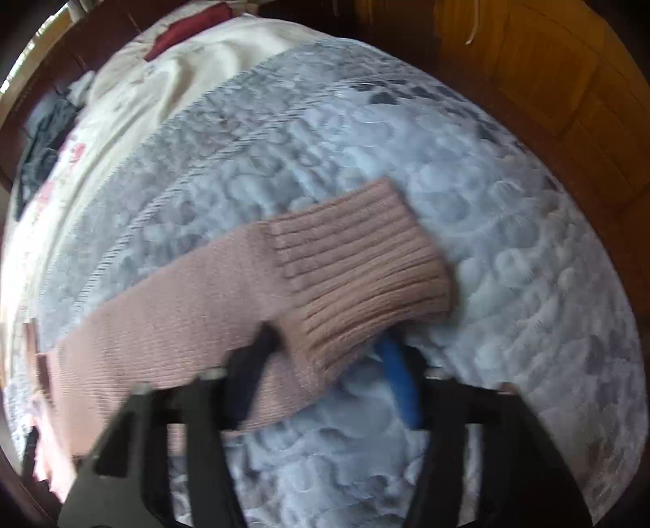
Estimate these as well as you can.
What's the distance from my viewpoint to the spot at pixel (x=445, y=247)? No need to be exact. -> 104 mm
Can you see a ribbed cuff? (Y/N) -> Y
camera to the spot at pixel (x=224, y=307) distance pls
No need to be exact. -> 118 mm
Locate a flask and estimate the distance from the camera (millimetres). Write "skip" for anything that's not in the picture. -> skip
